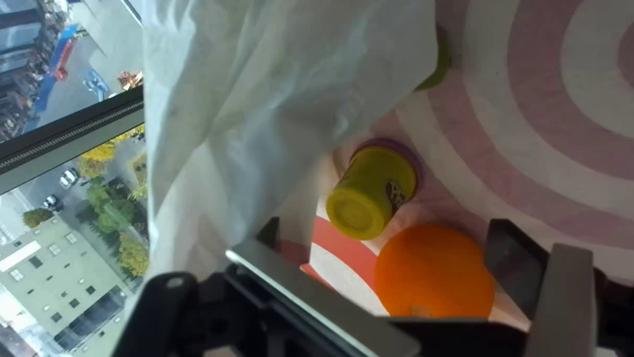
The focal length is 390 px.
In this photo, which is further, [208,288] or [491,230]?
[491,230]

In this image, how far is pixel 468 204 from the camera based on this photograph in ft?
0.80

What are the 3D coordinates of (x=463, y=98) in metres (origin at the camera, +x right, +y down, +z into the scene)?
(0.081, -0.044, 0.214)

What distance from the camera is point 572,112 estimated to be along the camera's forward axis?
192 millimetres

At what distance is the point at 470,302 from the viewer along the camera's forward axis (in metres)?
0.23

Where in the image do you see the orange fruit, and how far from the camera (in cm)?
(436,274), 23.5 cm

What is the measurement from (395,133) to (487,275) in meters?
0.11

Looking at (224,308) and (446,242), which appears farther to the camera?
(446,242)

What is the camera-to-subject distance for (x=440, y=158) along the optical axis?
0.24 metres

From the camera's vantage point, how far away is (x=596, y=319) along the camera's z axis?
0.298 feet

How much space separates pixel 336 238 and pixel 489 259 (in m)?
0.18

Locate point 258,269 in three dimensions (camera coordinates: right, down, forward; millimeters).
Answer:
(-17, 25, 108)

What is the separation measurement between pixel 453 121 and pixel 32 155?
0.93 metres

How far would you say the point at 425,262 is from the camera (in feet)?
0.78

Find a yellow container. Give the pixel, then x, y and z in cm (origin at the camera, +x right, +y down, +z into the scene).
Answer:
[374, 188], at (3.3, 0.6, 22.3)

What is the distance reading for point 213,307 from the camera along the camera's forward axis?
0.348ft

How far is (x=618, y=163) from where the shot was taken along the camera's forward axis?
0.19 metres

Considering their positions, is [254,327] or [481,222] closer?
[254,327]

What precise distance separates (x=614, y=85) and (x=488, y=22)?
0.06 m
